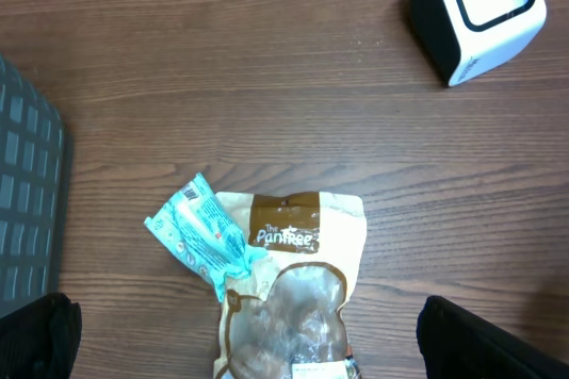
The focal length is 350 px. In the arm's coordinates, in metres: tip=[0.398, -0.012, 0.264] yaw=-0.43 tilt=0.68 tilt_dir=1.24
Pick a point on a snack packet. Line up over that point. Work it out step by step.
Snack packet: pixel (282, 328)
Spot straight below the gripper: (257, 282)
Offset right in the image ≈ 0.022 m
Offset up in the image ≈ -0.041 m
Image right, in the arm's axes = (cos(yaw), sin(yaw)) = (cos(-0.43), sin(-0.43)) = (0.909, -0.417)
Image up, in the arm's axes = (-sin(yaw), cos(yaw)) = (0.417, 0.909)
Move = offset right × image right + offset up × image up = 0.022 × (0.909, -0.417) + (-0.041) × (0.417, 0.909) = (0.003, -0.046) m
Goal = tip + move = (0.398, -0.012) + (0.003, -0.046) = (0.401, -0.058) m
Length of the move = √(0.003² + (-0.046)²) = 0.046 m
Already lined up (within 0.02 m)? 0.046 ≥ 0.02, so no
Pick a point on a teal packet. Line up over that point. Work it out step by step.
Teal packet: pixel (192, 227)
Spot straight below the gripper: (257, 282)
Offset right in the image ≈ -0.063 m
Offset up in the image ≈ 0.051 m
Image right, in the arm's axes = (cos(yaw), sin(yaw)) = (cos(-0.43), sin(-0.43)) = (0.909, -0.417)
Image up, in the arm's axes = (-sin(yaw), cos(yaw)) = (0.417, 0.909)
Move = offset right × image right + offset up × image up = -0.063 × (0.909, -0.417) + 0.051 × (0.417, 0.909) = (-0.036, 0.073) m
Goal = tip + move = (0.398, -0.012) + (-0.036, 0.073) = (0.362, 0.061) m
Length of the move = √((-0.036)² + 0.073²) = 0.081 m
Already lined up (within 0.02 m)? 0.081 ≥ 0.02, so no
